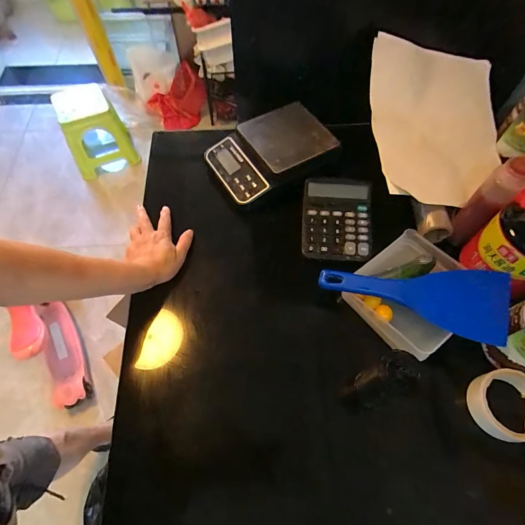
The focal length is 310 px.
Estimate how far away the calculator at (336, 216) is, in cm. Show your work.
Edges: (336, 179), (336, 262)
Real size: about 14.1 cm
Size in pixels = 262 - 179 = 83 px
Distance from the camera = focal length * real size / size in pixels = 310 * 14.1 / 83 = 52.7 cm
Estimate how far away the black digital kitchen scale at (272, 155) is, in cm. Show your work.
Edges: (217, 180), (323, 124)
Real size: about 22.0 cm
Size in pixels = sqrt((323 - 217)^2 + (180 - 124)^2) = 120 px
Distance from the camera = focal length * real size / size in pixels = 310 * 22.0 / 120 = 56.8 cm
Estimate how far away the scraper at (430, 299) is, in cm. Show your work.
Edges: (318, 283), (510, 298)
Real size: about 26.7 cm
Size in pixels = sqrt((510 - 318)^2 + (298 - 283)^2) = 193 px
Distance from the camera = focal length * real size / size in pixels = 310 * 26.7 / 193 = 42.9 cm
